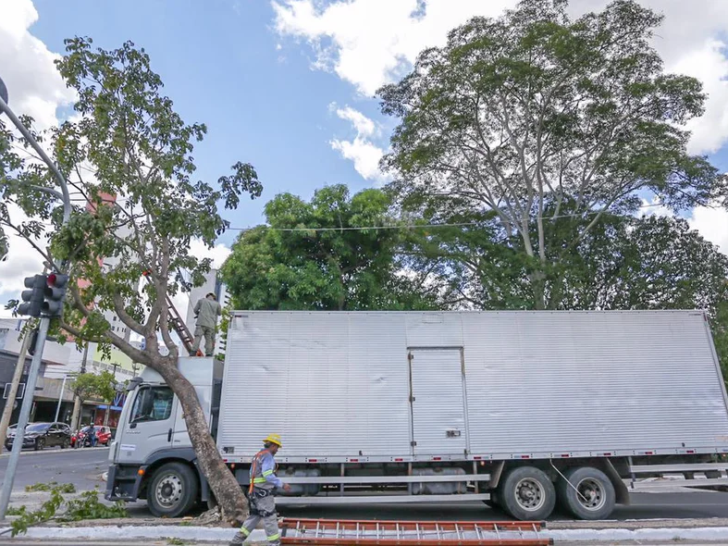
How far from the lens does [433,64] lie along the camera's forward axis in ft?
66.0

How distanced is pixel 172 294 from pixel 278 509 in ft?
16.9

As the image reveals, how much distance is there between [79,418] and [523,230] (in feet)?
128

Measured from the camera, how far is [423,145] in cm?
2084

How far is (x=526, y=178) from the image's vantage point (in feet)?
65.3

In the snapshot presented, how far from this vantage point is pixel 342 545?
7443 mm

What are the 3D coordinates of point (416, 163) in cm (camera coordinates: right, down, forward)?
(217, -447, 2107)

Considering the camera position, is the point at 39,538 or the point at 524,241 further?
the point at 524,241

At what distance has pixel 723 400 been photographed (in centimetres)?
986

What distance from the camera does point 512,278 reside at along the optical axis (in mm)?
18972

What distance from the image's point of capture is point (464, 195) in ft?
72.7

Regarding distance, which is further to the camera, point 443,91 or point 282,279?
point 443,91

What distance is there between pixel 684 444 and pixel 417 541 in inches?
226

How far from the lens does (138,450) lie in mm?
10090

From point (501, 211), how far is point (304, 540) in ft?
53.8

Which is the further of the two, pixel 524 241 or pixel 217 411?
pixel 524 241

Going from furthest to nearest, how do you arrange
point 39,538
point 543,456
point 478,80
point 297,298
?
point 478,80 > point 297,298 > point 543,456 > point 39,538

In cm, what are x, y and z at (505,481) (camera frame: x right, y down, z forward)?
(261, 384, 944)

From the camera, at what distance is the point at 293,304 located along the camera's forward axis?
1622cm

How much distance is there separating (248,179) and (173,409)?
4.97 meters

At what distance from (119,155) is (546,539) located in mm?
10680

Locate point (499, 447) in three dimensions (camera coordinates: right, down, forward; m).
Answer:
(2.50, 3.19, 9.40)

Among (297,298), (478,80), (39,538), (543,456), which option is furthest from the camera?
(478,80)
